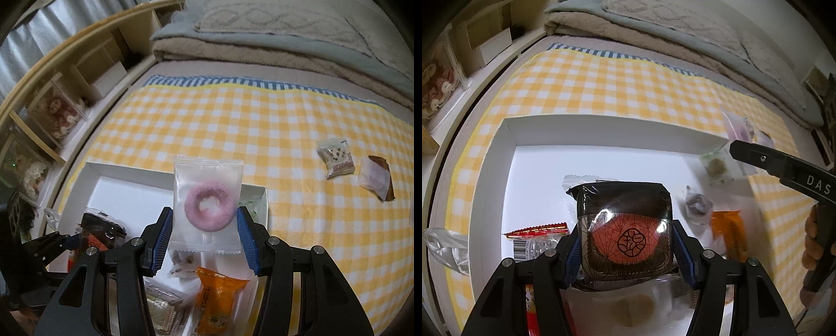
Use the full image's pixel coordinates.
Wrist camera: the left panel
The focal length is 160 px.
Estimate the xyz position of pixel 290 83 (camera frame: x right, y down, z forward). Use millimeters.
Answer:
(220, -217, 320)

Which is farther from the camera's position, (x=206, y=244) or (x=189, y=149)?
(x=189, y=149)

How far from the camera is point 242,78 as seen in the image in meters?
0.374

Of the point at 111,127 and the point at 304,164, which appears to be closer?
the point at 304,164

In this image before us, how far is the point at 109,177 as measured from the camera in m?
0.274

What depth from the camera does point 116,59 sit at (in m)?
0.555

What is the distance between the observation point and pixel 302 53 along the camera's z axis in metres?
0.342

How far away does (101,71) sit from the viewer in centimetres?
46.4

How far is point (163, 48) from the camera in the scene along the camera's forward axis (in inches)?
18.98

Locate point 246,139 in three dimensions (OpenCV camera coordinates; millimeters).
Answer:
(74, -52, 267)

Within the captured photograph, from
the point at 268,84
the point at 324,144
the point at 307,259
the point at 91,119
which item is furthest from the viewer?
the point at 91,119

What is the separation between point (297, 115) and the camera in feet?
0.855

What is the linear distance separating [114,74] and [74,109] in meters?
0.221

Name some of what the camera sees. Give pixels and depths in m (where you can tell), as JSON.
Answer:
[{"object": "yellow checked cloth", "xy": [245, 124], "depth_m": 0.282}, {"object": "pink ring-shaped donut", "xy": [208, 204]}, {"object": "orange packet", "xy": [219, 294], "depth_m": 0.132}]

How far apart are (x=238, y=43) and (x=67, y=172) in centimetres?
67.4

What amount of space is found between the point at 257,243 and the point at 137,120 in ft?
1.184

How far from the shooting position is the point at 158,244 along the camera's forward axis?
0.077 meters

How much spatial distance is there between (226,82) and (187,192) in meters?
0.346
